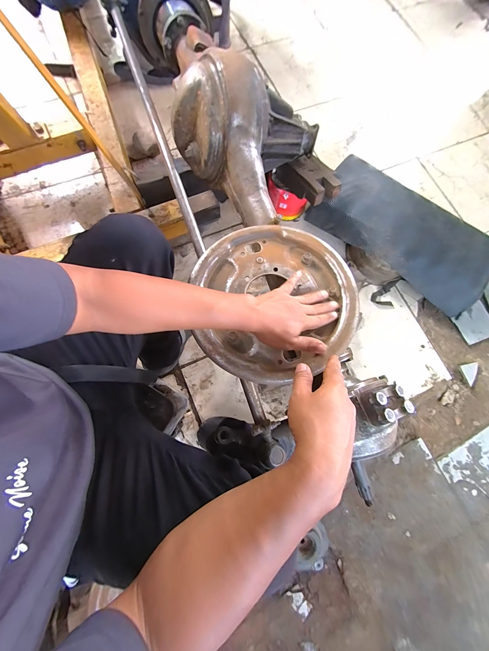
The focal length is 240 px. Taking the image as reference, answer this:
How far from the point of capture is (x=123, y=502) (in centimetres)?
31.2

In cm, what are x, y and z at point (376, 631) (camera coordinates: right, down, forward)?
(33.0, 76.9, 59.9)

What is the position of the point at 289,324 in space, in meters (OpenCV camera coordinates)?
(0.067, -0.002, 0.355)

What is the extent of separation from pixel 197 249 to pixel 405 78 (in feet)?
4.201

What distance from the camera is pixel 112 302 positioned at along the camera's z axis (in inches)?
10.53

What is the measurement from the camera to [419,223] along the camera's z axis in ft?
2.462

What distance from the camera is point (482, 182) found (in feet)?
2.985

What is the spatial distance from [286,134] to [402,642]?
4.277 ft

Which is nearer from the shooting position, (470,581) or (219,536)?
(219,536)

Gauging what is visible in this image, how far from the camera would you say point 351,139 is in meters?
0.948

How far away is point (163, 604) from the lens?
0.200 m

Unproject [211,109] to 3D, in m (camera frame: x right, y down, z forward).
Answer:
(-0.066, -0.434, 0.480)

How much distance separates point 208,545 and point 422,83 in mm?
1655

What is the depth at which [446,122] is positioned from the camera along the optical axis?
982 millimetres

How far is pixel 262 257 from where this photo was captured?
0.462 m

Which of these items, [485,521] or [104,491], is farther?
[485,521]

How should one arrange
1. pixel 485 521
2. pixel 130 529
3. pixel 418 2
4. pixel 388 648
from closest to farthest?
pixel 130 529 < pixel 388 648 < pixel 485 521 < pixel 418 2

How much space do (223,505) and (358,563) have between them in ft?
2.282

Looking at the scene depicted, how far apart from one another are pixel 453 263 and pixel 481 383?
1.318 feet

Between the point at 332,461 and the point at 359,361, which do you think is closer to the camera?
the point at 332,461

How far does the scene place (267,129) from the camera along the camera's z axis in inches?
20.97

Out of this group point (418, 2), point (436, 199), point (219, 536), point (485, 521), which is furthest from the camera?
point (418, 2)

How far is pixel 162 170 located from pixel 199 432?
765 millimetres
